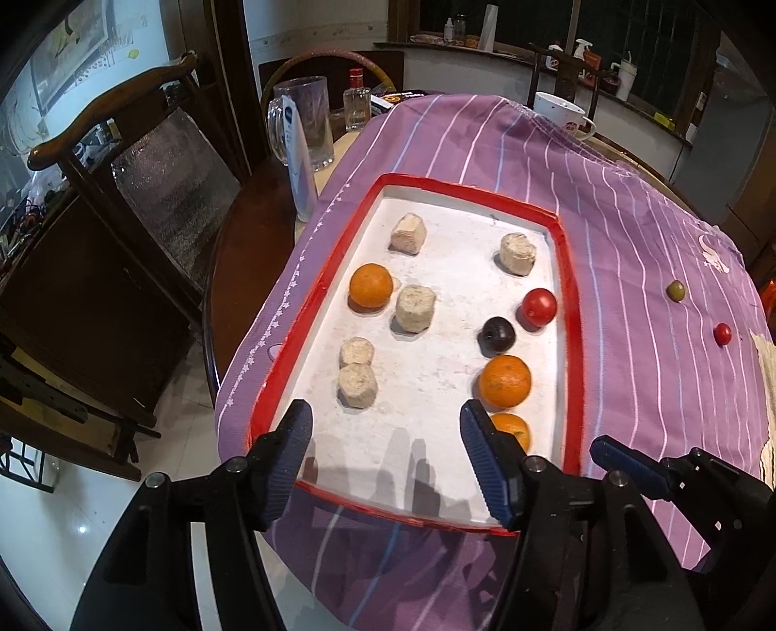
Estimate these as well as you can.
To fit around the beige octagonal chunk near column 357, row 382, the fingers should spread 2.3 centimeters.
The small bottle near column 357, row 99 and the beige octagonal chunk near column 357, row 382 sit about 53.8 centimeters from each other.
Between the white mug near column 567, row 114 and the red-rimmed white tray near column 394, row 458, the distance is 58.7 centimeters.
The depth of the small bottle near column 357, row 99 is 44.5 centimeters.
